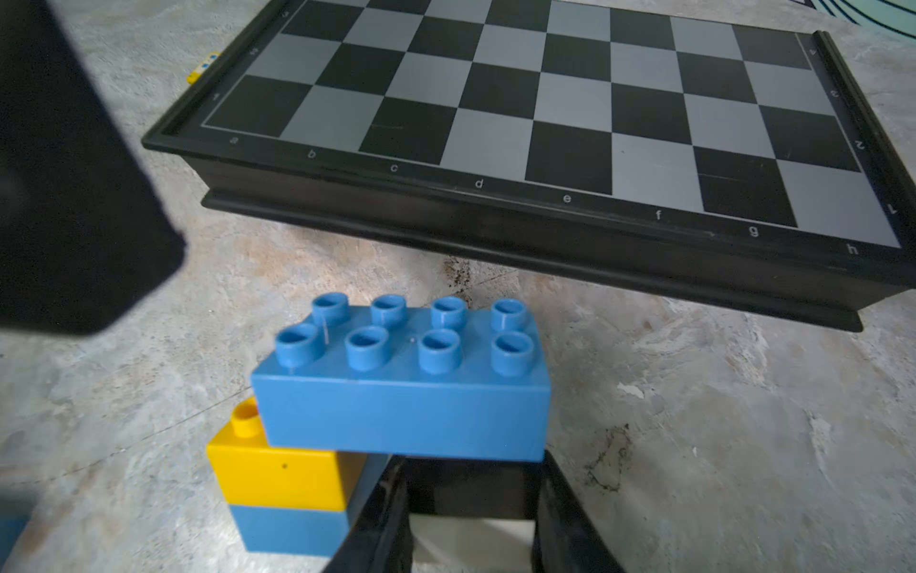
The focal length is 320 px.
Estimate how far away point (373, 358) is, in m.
0.071
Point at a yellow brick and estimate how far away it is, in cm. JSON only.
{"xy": [265, 476], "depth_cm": 8.0}
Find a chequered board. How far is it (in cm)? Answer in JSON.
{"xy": [666, 112], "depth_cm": 16.7}
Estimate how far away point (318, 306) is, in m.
0.090
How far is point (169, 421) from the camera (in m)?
0.129
